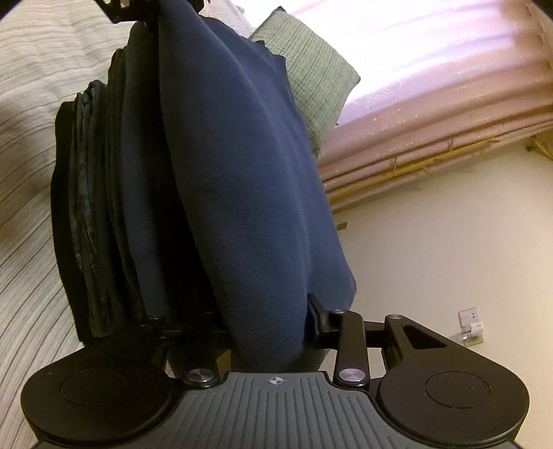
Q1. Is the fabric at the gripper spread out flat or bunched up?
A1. It is bunched up between the gripper's jaws.

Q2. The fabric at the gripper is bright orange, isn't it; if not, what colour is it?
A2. Navy

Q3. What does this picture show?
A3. A black gripper holds a dark navy piece of fabric over a bed with a striped pale sheet, with a grey-green pillow, pinkish curtains and a white wall behind.

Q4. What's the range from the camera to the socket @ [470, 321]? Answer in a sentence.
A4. The camera is 801 mm from the socket @ [470, 321].

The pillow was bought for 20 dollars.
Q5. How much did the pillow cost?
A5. 20 dollars

